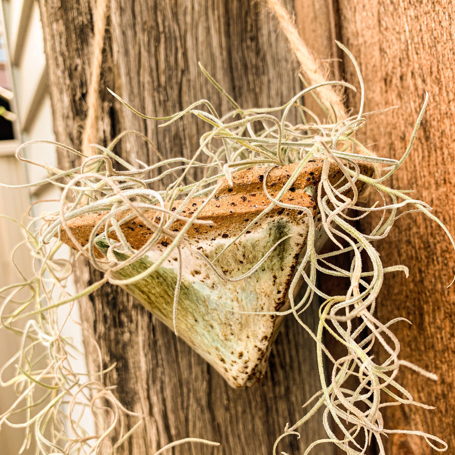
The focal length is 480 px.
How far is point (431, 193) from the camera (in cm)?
20.5
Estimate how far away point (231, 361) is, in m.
0.17
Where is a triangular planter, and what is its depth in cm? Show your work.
Location: (213, 292)
Opposite edges: (179, 335), (309, 162)
Apparent size = √((309 − 179)² + (335 − 162)²) = 216 px
True size ≈ 7.2 cm
Depth = focal length × true size / apparent size = 480 × 7.2 / 216 = 16.0 cm
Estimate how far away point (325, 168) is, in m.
0.14
